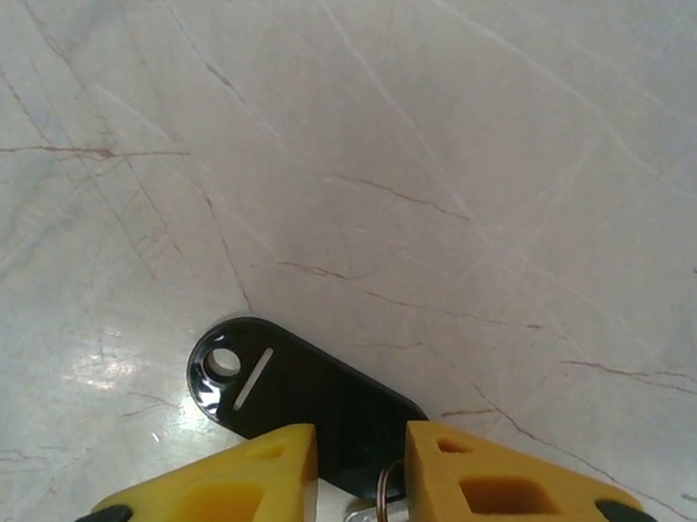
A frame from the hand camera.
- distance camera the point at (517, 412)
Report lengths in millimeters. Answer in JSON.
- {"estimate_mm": 94}
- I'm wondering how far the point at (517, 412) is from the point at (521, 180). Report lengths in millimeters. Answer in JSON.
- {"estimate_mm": 43}
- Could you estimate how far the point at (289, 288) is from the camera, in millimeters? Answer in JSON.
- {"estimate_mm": 90}
